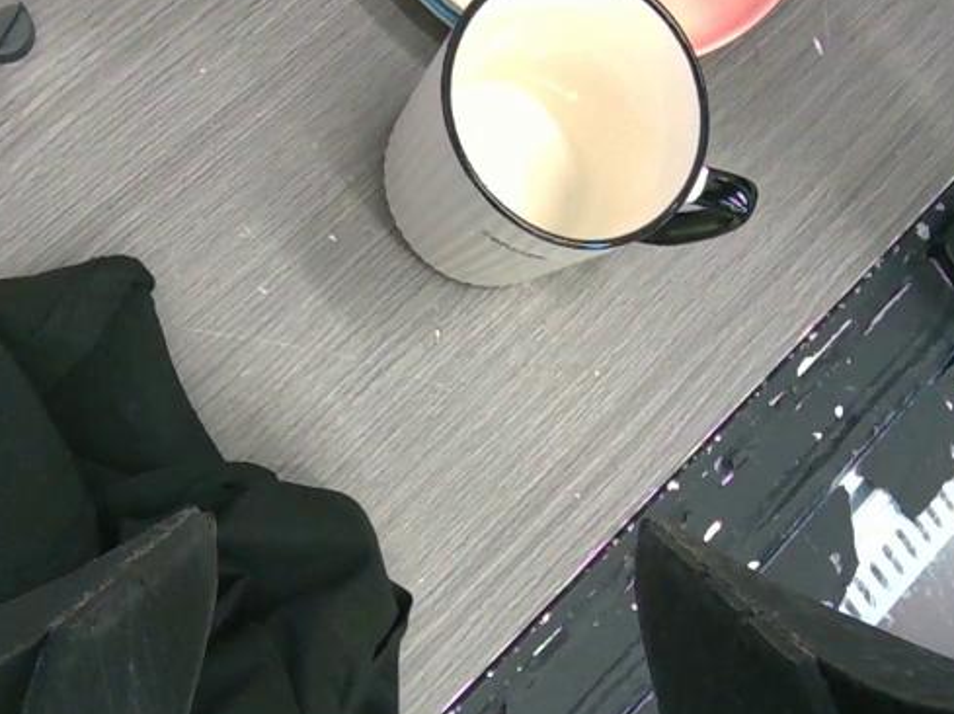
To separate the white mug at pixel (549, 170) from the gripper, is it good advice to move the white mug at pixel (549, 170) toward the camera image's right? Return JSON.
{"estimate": "yes"}
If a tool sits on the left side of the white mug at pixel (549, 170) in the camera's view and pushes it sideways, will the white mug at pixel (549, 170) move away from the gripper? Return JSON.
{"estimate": "yes"}
